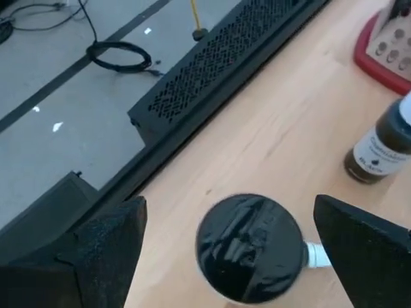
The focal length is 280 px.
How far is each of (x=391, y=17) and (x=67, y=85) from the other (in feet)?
4.788

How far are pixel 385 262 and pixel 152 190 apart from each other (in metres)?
0.196

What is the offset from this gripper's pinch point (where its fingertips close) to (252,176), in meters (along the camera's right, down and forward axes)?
(0.032, 0.000, 0.133)

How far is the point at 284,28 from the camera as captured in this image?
295mm

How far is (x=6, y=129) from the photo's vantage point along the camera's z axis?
130.6cm

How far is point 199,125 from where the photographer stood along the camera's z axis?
260 millimetres

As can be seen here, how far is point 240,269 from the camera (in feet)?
0.358

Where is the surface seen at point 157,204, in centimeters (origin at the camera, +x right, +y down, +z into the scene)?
(-4.1, 4.4, 23.6)

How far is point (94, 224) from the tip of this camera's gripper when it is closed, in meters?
0.051

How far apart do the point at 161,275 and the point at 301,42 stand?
276 millimetres

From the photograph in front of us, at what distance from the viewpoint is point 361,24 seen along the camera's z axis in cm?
31.4

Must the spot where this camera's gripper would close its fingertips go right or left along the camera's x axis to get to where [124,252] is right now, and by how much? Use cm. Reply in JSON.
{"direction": "left", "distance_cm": 3.4}

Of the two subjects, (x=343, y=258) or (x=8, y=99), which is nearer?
(x=343, y=258)

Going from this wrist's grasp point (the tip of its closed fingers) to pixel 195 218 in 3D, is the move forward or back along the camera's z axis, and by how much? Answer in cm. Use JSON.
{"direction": "forward", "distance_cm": 11.9}

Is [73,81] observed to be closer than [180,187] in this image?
No

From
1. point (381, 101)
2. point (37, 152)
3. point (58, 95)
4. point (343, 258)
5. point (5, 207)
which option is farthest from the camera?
point (58, 95)

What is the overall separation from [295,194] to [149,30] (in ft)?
4.975

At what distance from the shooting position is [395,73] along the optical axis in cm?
26.8

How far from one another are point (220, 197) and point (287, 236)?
0.410 feet

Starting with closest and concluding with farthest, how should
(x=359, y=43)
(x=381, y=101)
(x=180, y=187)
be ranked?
(x=180, y=187) → (x=381, y=101) → (x=359, y=43)

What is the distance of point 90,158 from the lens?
1204mm

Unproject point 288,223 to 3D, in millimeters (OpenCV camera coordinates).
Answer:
(34, 29, 115)

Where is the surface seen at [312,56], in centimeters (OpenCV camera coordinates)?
(11.5, -10.5, 29.8)

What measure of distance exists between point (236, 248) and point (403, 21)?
0.828 feet

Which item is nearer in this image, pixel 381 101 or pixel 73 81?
pixel 381 101

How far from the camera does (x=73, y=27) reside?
1585 millimetres

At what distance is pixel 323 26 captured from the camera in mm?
317
